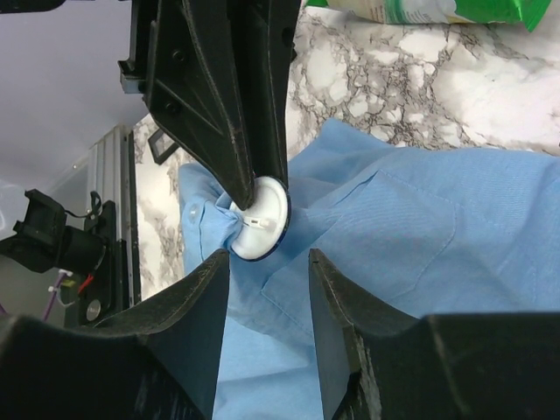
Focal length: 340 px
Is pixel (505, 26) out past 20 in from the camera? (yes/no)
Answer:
No
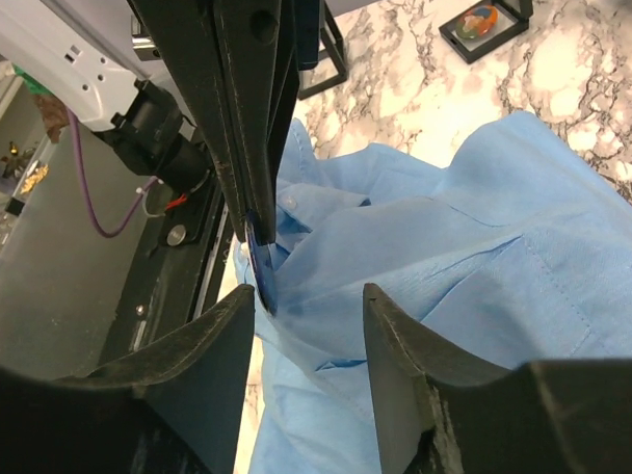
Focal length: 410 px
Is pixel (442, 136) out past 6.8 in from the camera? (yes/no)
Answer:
Yes
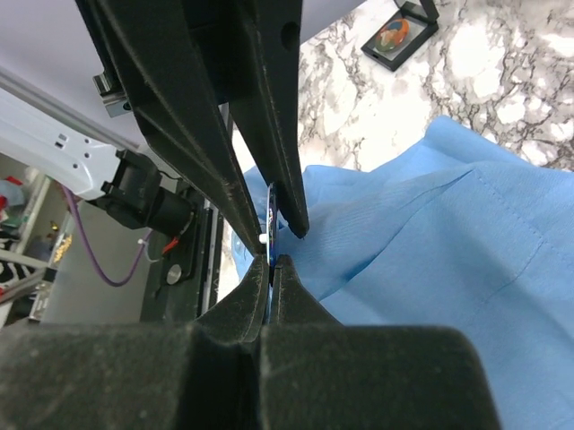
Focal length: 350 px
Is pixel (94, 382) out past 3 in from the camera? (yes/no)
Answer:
No
